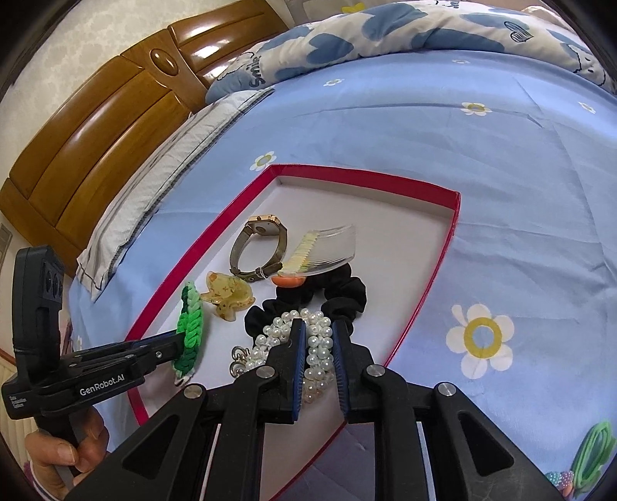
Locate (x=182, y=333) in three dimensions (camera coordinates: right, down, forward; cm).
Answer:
(-10.7, 5.6, 16.6)

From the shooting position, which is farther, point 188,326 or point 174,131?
point 174,131

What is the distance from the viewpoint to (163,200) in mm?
442

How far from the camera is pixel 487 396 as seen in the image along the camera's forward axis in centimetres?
8.9

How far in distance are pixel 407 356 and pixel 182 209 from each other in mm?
400

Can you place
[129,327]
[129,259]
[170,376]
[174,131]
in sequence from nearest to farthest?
1. [170,376]
2. [129,327]
3. [129,259]
4. [174,131]

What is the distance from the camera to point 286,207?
0.795ft

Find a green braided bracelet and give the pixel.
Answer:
(189, 328)

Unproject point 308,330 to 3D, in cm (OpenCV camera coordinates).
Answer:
(-0.3, 3.6, 12.6)

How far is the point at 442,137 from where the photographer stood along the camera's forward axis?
0.685 ft

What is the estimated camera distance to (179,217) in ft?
1.137

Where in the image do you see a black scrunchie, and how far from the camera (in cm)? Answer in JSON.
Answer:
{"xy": [343, 293], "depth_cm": 14.3}

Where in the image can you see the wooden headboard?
(96,127)

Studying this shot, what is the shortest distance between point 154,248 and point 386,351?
37.7cm

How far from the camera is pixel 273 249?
0.702ft

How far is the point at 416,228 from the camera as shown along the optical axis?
16.9cm

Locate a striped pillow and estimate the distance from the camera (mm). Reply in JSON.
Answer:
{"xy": [161, 161], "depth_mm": 456}

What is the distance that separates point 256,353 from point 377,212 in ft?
0.471

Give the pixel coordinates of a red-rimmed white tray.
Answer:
(444, 246)

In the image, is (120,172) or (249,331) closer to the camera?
(249,331)

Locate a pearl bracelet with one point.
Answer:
(314, 343)

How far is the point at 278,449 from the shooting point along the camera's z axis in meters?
0.115

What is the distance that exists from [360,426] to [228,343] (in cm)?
11.7
